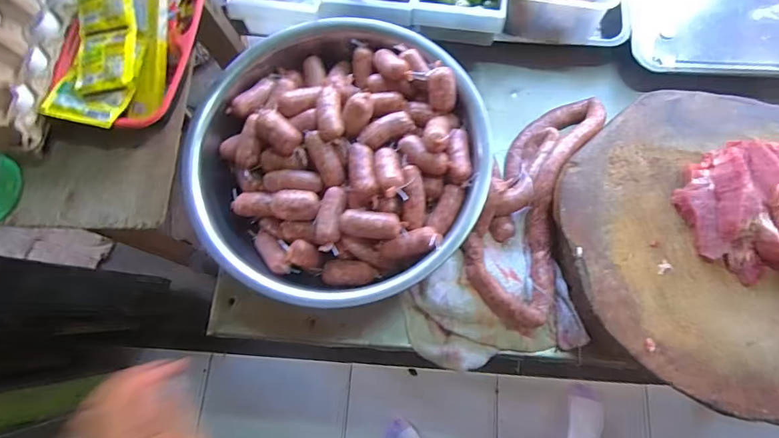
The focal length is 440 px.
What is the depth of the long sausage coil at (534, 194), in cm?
60.4
